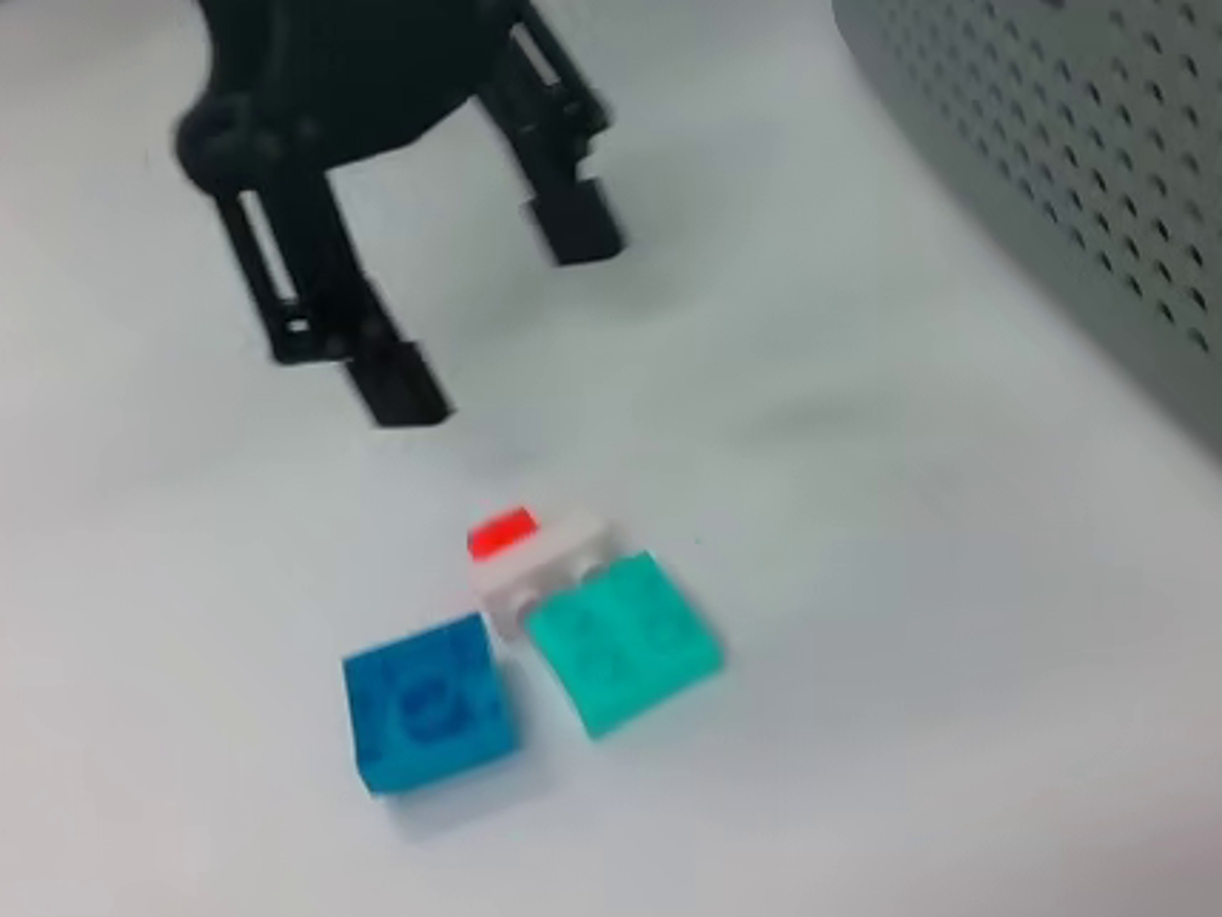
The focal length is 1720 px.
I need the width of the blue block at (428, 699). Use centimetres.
About 3.1 cm.

